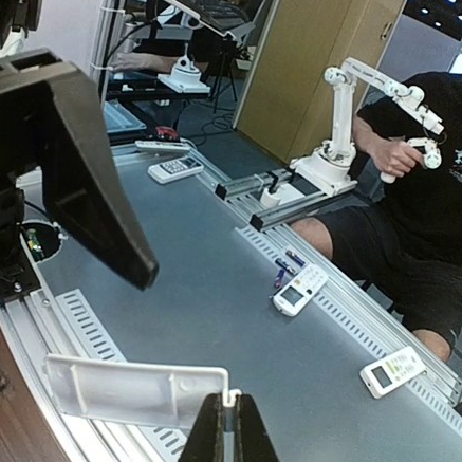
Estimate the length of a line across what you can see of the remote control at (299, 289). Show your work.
Real span ≈ 4.7 cm
Opposite edges: (290, 280), (310, 299)
Span in the image = sqrt((310 - 290)^2 + (299 - 280)^2) = 28 px
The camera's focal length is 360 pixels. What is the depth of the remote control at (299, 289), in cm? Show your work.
Distance = focal length * real span / span in the image = 360 * 4.7 / 28 = 60.4 cm
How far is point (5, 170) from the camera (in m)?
0.13
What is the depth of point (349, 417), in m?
0.44
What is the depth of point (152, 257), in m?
0.11
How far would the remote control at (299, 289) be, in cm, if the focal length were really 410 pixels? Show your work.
Distance = focal length * real span / span in the image = 410 * 4.7 / 28 = 68.8 cm
